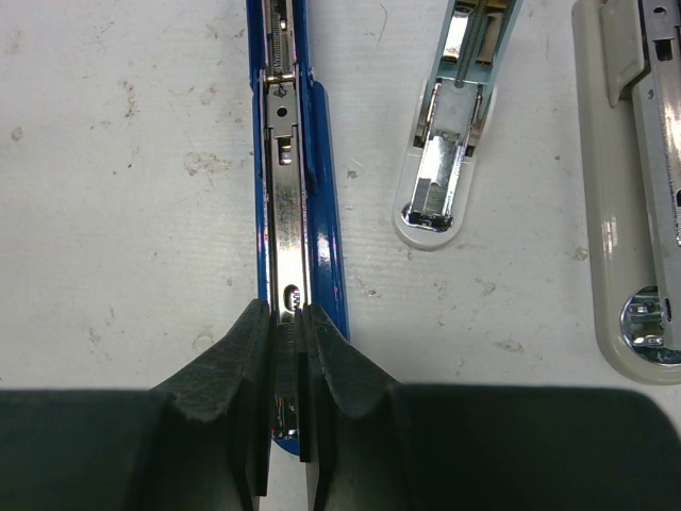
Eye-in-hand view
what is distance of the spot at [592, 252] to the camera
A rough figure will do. ~187 mm
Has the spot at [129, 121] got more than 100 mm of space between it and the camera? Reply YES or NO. YES
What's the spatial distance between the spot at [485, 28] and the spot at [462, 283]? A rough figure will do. ~92 mm
